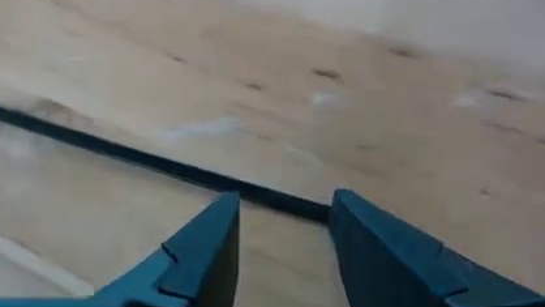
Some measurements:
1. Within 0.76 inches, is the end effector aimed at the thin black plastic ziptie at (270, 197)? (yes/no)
Yes
